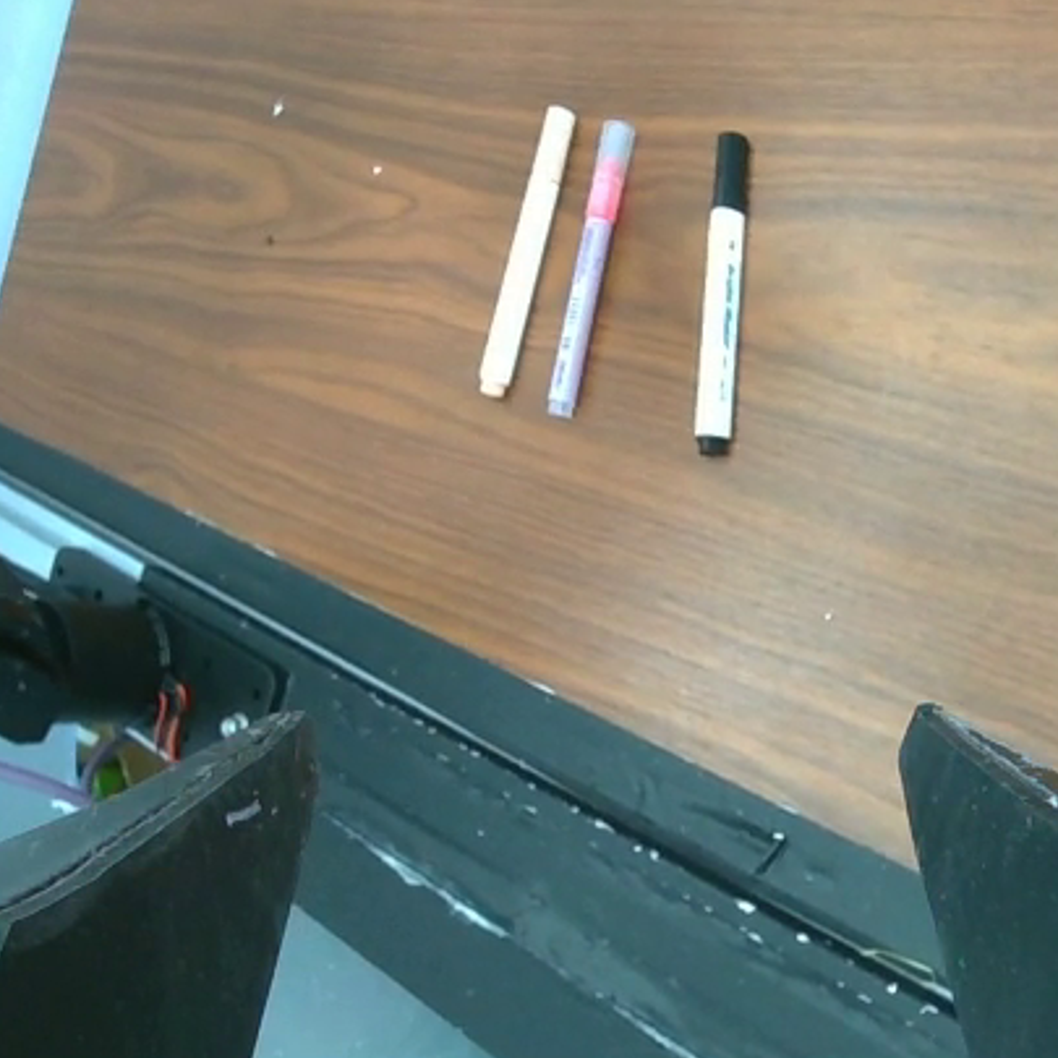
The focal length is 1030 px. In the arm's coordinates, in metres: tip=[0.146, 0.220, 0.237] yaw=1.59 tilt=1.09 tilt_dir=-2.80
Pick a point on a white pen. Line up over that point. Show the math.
White pen: pixel (536, 210)
Spot straight below the gripper: (962, 736)
Error right in the picture ≈ -0.161 m
Error up in the picture ≈ 0.220 m
Picture right, in the arm's axes = (cos(yaw), sin(yaw)) = (cos(1.59), sin(1.59)) = (-0.019, 1.000)
Picture up, in the arm's axes = (-sin(yaw), cos(yaw)) = (-1.000, -0.019)
Move = error right · picture right + error up · picture up = -0.161 · (-0.019, 1.000) + 0.220 · (-1.000, -0.019) = (-0.217, -0.165) m
New position = tip + move = (0.146, 0.220) + (-0.217, -0.165) = (-0.071, 0.055) m
Distance to move = √((-0.217)² + (-0.165)²) = 0.273 m
Already lined up (within 0.02 m)? 0.273 ≥ 0.02, so no
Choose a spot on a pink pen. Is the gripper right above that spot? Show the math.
Pink pen: pixel (620, 137)
Spot straight below the gripper: (962, 736)
Error right in the picture ≈ -0.119 m
Error up in the picture ≈ 0.239 m
Picture right, in the arm's axes = (cos(yaw), sin(yaw)) = (cos(1.59), sin(1.59)) = (-0.019, 1.000)
Picture up, in the arm's axes = (-sin(yaw), cos(yaw)) = (-1.000, -0.019)
Move = error right · picture right + error up · picture up = -0.119 · (-0.019, 1.000) + 0.239 · (-1.000, -0.019) = (-0.237, -0.124) m
New position = tip + move = (0.146, 0.220) + (-0.237, -0.124) = (-0.091, 0.096) m
Distance to move = √((-0.237)² + (-0.124)²) = 0.267 m
Lined up (within 0.02 m)? 0.267 ≥ 0.02, so no
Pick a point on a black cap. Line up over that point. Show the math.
Black cap: pixel (730, 150)
Spot straight below the gripper: (962, 736)
Error right in the picture ≈ -0.073 m
Error up in the picture ≈ 0.220 m
Picture right, in the arm's axes = (cos(yaw), sin(yaw)) = (cos(1.59), sin(1.59)) = (-0.019, 1.000)
Picture up, in the arm's axes = (-sin(yaw), cos(yaw)) = (-1.000, -0.019)
Move = error right · picture right + error up · picture up = -0.073 · (-0.019, 1.000) + 0.220 · (-1.000, -0.019) = (-0.219, -0.077) m
New position = tip + move = (0.146, 0.220) + (-0.219, -0.077) = (-0.073, 0.143) m
Distance to move = √((-0.219)² + (-0.077)²) = 0.232 m
Already lined up (within 0.02 m)? 0.232 ≥ 0.02, so no
